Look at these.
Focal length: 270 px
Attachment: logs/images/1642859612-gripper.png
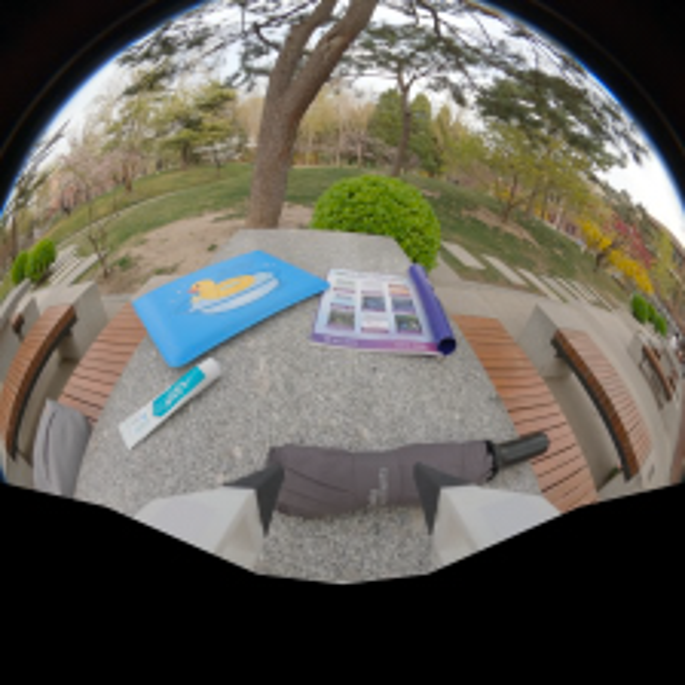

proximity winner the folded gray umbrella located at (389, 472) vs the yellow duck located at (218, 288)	the folded gray umbrella
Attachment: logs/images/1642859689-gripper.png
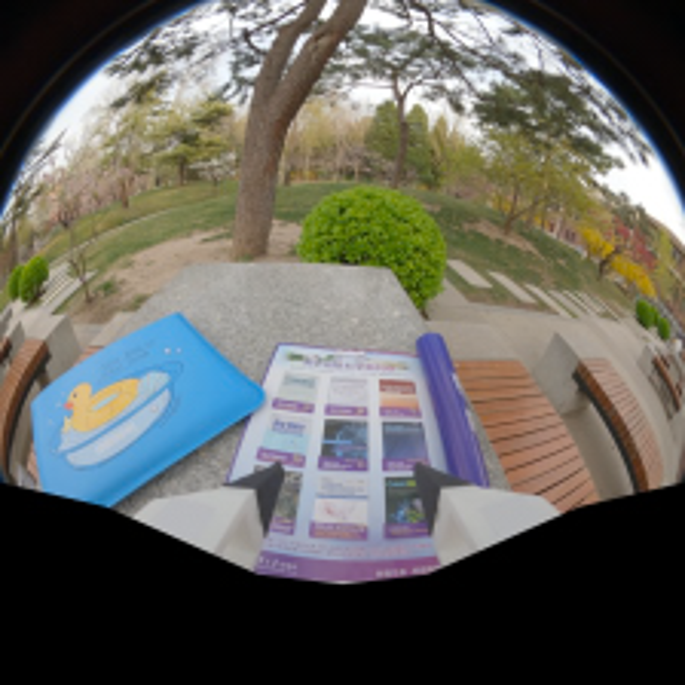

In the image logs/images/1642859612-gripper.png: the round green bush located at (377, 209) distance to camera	1614 mm
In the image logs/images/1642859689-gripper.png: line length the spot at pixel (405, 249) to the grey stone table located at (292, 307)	1189 mm
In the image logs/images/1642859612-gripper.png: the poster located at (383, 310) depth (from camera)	505 mm
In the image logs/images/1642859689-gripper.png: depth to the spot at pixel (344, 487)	211 mm
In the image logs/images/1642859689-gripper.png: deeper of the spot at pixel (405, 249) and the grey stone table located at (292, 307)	the spot at pixel (405, 249)
